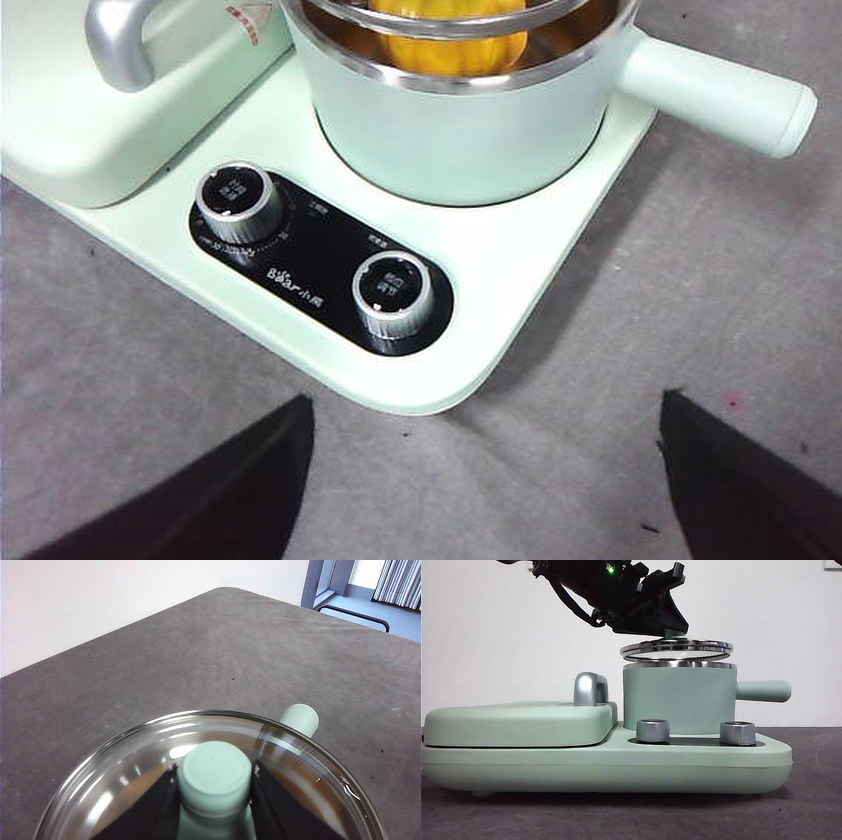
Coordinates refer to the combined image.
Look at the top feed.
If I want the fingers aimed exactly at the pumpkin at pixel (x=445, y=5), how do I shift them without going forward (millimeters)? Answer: Left: 19 millimeters, then up: 68 millimeters
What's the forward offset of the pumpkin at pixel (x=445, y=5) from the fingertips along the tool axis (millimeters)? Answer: 231 millimeters
